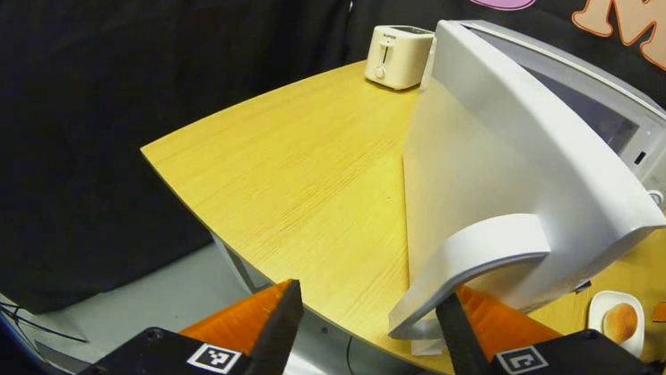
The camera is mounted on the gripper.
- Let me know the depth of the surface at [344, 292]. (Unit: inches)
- 10.6 in from the camera.
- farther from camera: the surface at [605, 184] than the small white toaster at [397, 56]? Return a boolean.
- False
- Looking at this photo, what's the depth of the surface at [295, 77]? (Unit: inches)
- Depth: 35.4 in.
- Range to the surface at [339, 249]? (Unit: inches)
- 12.1 in, roughly.
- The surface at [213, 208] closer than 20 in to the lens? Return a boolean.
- True
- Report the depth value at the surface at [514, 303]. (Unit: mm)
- It's about 102 mm away.
